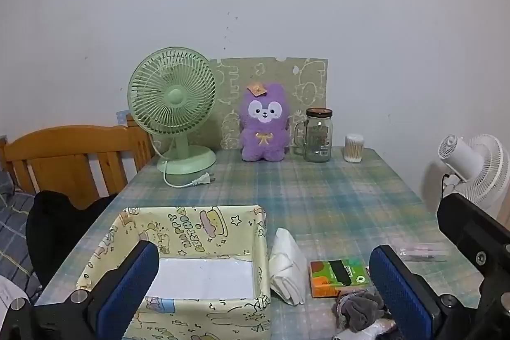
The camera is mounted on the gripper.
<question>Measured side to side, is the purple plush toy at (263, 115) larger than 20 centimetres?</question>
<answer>No</answer>
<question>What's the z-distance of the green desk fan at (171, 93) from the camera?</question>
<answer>0.51 metres</answer>
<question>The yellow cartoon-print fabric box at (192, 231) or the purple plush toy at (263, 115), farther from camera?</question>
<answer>The purple plush toy</answer>
